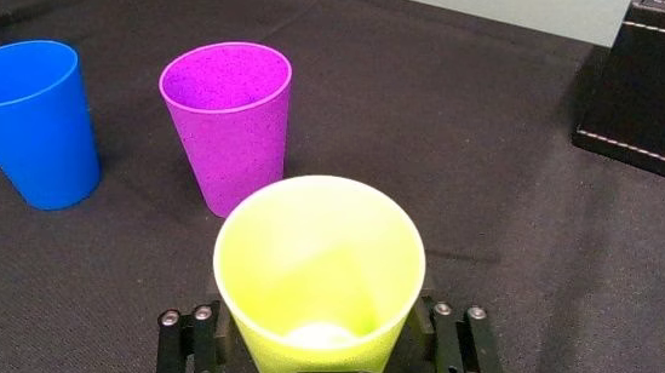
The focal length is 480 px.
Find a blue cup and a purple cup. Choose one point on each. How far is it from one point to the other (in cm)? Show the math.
Blue cup: at (24, 122), depth ~ 22.7 cm
Purple cup: at (225, 125), depth ~ 21.0 cm
Difference across the image ~ 9.9 cm
Depth difference = 22.7 - 21.0 = 1.7 cm
Distance = sqrt(difference across the image**2 + depth difference**2) = sqrt(9.9**2 + 1.7**2) = 10.0 cm
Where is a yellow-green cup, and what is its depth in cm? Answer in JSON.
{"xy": [319, 275], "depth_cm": 18.0}
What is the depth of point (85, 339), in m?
0.212
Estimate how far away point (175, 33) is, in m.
0.451
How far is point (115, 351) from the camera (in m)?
0.207
